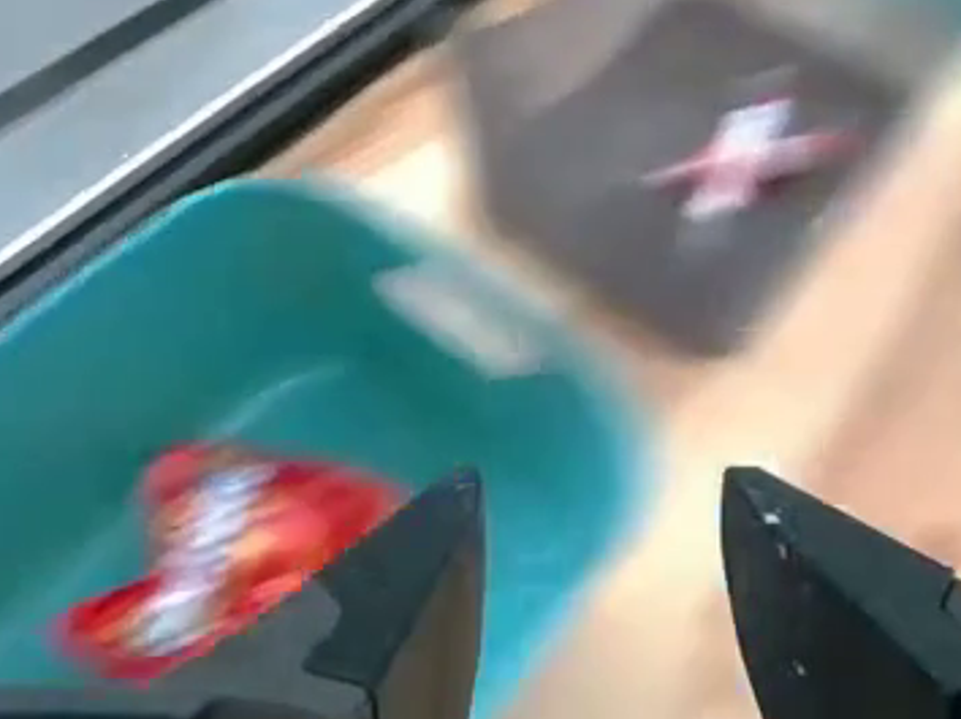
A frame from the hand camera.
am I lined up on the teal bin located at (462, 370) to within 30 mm No.
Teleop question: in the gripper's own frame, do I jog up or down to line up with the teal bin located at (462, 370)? down
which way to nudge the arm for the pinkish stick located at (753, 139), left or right right
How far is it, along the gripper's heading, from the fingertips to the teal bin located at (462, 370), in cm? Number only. 14.1
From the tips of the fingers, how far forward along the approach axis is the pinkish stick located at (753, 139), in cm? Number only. 24.6
